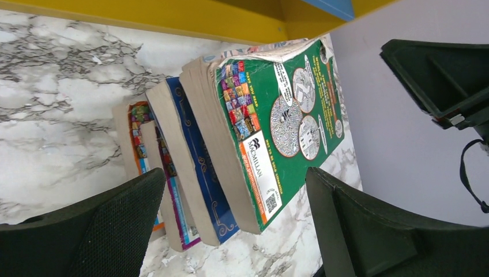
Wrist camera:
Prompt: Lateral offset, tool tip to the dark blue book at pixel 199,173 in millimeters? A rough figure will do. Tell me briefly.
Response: 31 mm left, approximately.

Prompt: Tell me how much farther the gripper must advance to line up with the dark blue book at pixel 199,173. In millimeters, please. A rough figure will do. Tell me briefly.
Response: 30 mm or so.

